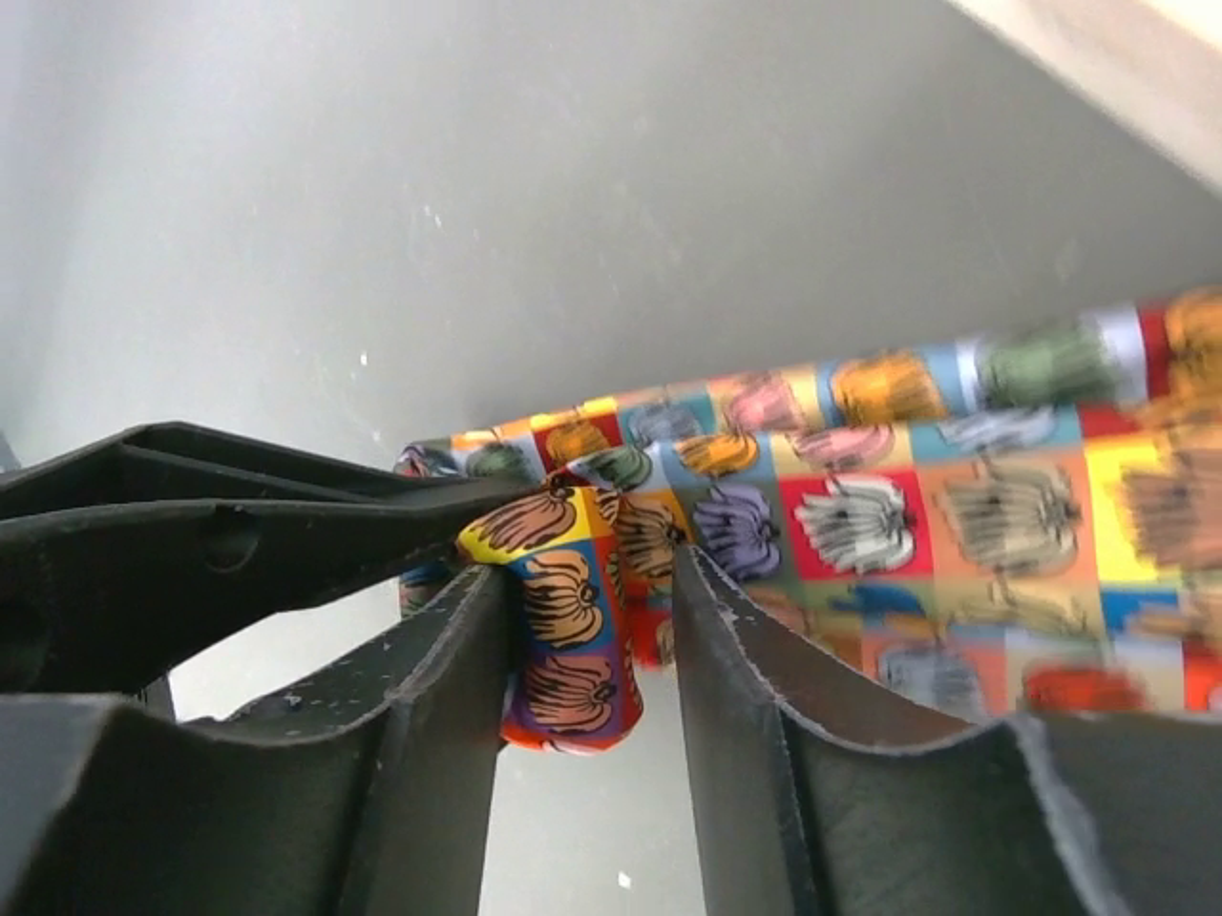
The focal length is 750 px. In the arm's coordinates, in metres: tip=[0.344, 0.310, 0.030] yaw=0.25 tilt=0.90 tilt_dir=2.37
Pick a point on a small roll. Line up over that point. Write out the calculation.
Small roll: pixel (575, 651)
Where the gripper would land: (592, 565)
Gap right in the image ≈ 0.007 m (measured in the arm's xy plane; from this camera angle, the point appears left of the landing spot)
Gap up in the image ≈ -0.011 m
Image right, in the arm's axes = (cos(yaw), sin(yaw)) = (cos(0.25), sin(0.25)) = (0.969, 0.247)
Image up, in the arm's axes = (-sin(yaw), cos(yaw)) = (-0.247, 0.969)
Move = gap right * image right + gap up * image up = 0.007 * (0.969, 0.247) + (-0.011) * (-0.247, 0.969) = (0.009, -0.009) m
Target = tip + move = (0.344, 0.310) + (0.009, -0.009) = (0.353, 0.301) m
Length of the move = sqrt(0.009^2 + (-0.009)^2) = 0.013 m
Lined up before moving (within 0.02 m)? 0.013 < 0.02, so yes
